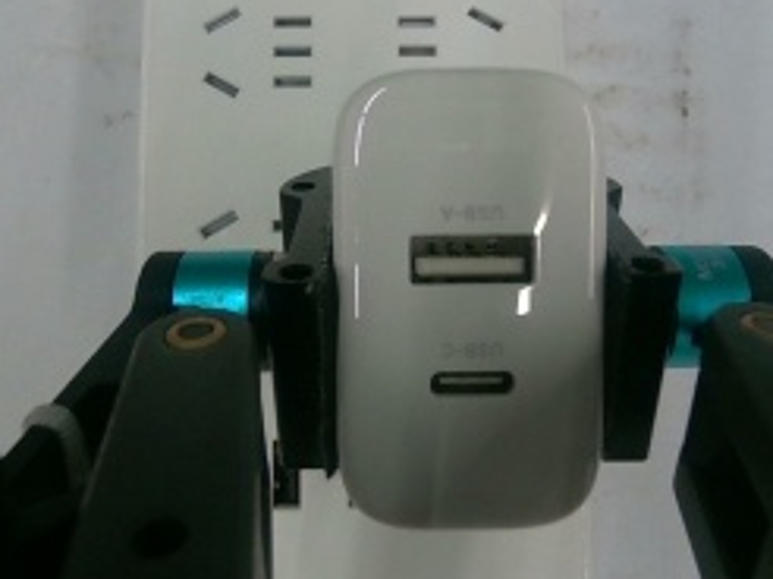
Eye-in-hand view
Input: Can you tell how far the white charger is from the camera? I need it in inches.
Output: About 3.5 inches
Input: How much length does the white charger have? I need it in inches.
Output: About 2.4 inches
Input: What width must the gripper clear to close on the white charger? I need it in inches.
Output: About 1.3 inches
